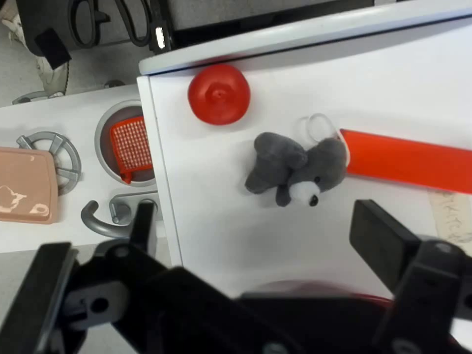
- For a 2.3 cm opening, is the red pepper at (219, 94) narrow enough?
= no
- What's the camera's distance to the orange-red block at (417, 160)? Answer in cm. Just the number.
= 24.0
